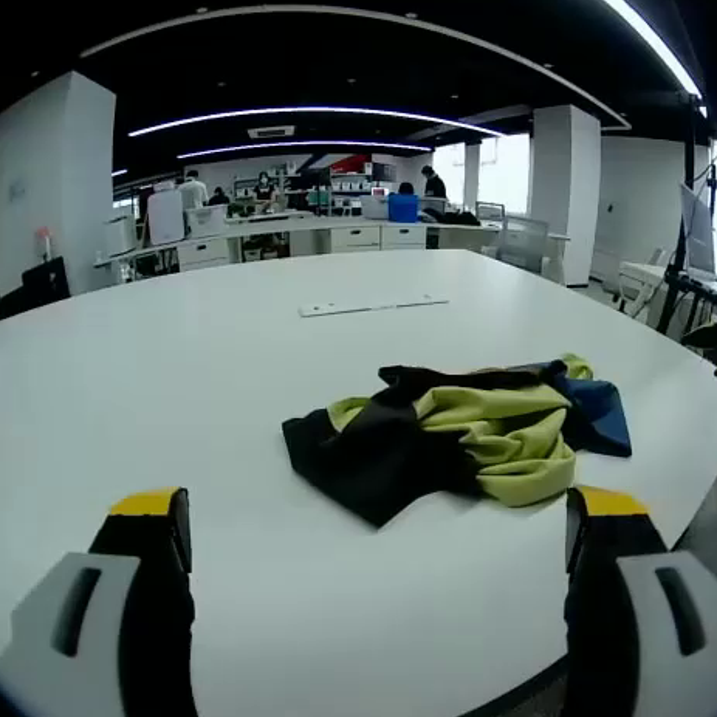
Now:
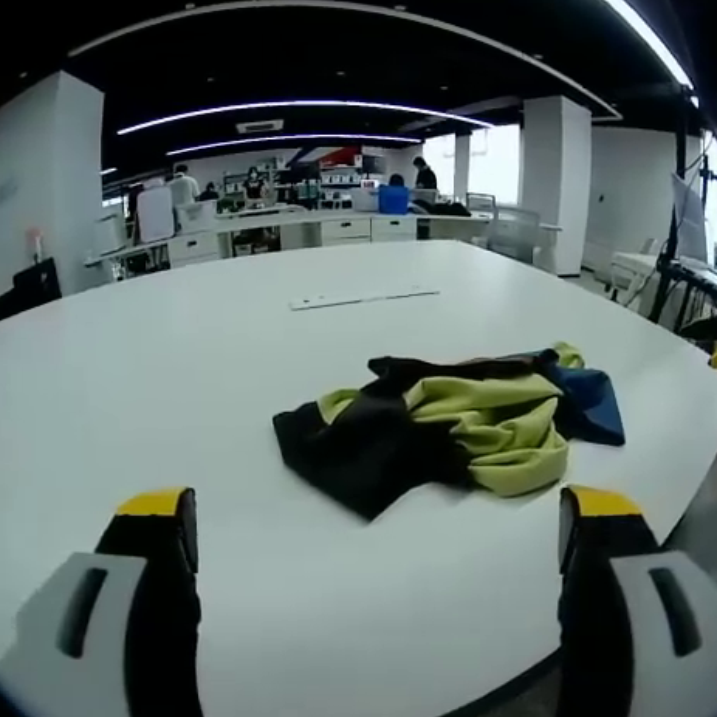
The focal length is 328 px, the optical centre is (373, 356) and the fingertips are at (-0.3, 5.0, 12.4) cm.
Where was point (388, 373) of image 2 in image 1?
[398, 382]
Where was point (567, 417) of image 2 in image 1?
[575, 428]
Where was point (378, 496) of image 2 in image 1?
[387, 504]
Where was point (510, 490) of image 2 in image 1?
[517, 500]
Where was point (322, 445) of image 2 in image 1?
[332, 452]
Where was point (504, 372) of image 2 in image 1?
[512, 382]
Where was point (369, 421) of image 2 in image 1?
[379, 430]
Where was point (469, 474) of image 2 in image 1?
[478, 484]
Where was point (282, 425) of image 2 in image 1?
[292, 431]
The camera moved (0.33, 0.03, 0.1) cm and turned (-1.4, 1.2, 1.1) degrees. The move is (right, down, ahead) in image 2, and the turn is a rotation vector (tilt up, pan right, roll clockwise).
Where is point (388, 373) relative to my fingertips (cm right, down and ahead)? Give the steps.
Match in image 1: (398, 382)
Lens distortion: small
Corrected for the turn = (398, 382) rotated by (1.4, -1.2, -1.1) degrees = (391, 374)
Disparity in x = 391 - 388 = 3 px, too small to triangulate
Depth by eye ≈ 27.9 cm
Right of the camera = (x - centre x) · depth / focal length = (388 - 373) · 27.9 / 328 = 1.3 cm
Down from the camera = (y - centre y) · depth / focal length = (373 - 356) · 27.9 / 328 = 1.4 cm
Offset = (right, down, depth) - fingertips = (1.3, 1.4, 27.9) - (-0.3, 5.0, 12.4) = (1.6, -3.6, 15.5) cm
Is that point where the fingertips would close? no
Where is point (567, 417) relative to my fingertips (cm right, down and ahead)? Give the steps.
Match in image 1: (575, 428)
Lens distortion: too large to triangulate
Depth by eye ≈ 28.1 cm
Right of the camera ≈ 19.3 cm
Down from the camera ≈ 6.1 cm
Offset = (right, down, depth) - fingertips = (19.3, 6.1, 28.1) - (-0.3, 5.0, 12.4) = (19.6, 1.1, 15.7) cm
Is that point where the fingertips would close? no
